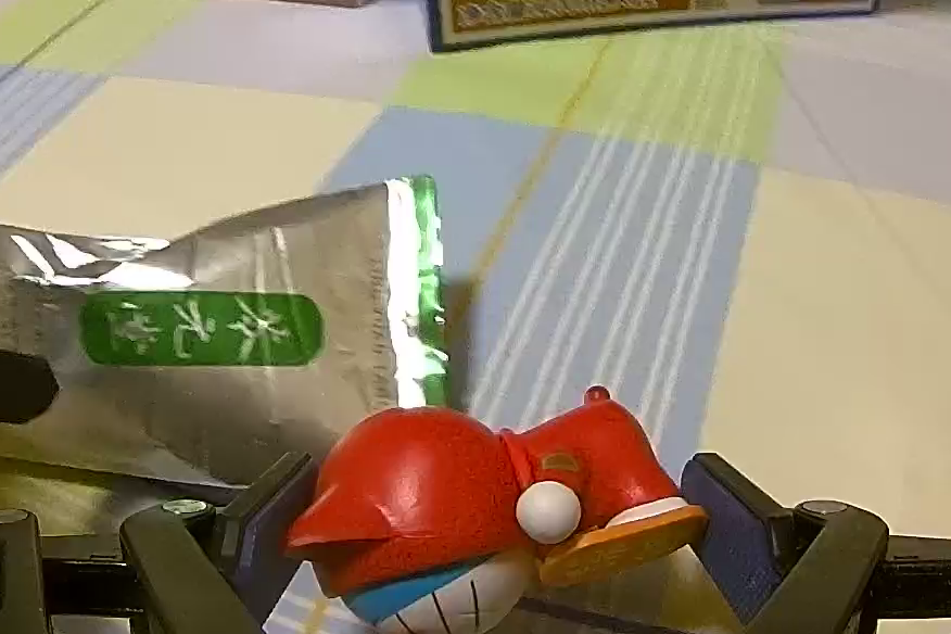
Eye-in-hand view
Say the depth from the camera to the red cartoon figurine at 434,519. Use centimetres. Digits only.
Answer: 11
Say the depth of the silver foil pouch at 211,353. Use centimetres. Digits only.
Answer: 19
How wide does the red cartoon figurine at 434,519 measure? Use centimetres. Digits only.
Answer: 3
